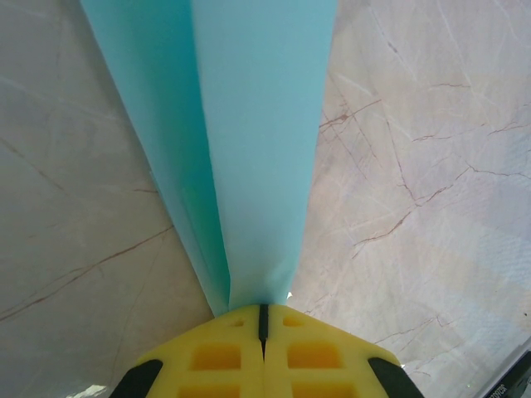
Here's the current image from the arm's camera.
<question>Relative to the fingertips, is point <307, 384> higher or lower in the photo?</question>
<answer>lower</answer>
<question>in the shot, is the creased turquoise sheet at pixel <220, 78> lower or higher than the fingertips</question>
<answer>higher</answer>
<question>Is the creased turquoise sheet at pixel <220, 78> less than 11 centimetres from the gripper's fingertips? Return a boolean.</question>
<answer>true</answer>
